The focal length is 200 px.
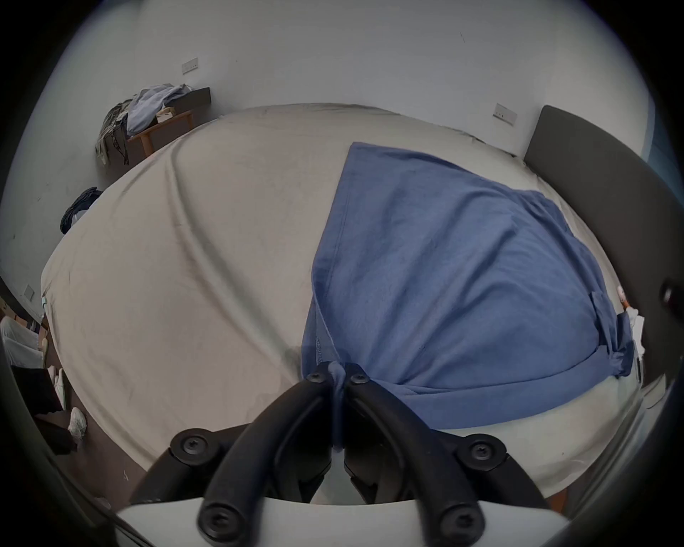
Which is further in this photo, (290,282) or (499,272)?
(499,272)

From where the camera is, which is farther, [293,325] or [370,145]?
[370,145]

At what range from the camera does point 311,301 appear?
15.9cm

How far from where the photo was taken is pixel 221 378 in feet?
0.376

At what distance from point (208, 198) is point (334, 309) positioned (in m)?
0.250

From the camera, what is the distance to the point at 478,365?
132mm

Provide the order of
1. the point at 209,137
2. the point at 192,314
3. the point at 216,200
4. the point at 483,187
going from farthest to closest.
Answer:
1. the point at 209,137
2. the point at 483,187
3. the point at 216,200
4. the point at 192,314

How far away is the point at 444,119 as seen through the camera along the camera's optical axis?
0.908 metres

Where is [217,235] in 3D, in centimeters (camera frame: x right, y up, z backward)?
(-13.9, 4.3, -19.6)

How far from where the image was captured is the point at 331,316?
0.501 ft

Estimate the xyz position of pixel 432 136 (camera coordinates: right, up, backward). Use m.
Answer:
(0.347, 0.536, -0.615)

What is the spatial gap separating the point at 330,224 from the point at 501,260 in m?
0.217

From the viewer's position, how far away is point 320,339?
139 millimetres

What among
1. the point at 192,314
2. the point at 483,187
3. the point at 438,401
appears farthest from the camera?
the point at 483,187

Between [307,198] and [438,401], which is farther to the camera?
[307,198]

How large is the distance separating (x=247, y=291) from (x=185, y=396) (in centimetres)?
10.0

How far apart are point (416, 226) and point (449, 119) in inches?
49.72

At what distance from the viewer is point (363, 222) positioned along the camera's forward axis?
221 millimetres

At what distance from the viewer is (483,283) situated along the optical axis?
0.587ft

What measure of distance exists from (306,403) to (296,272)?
4.80 inches

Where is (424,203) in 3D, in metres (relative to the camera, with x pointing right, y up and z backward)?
(0.118, 0.103, -0.265)

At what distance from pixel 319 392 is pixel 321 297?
0.090 m

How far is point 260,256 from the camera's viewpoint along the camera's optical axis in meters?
0.182
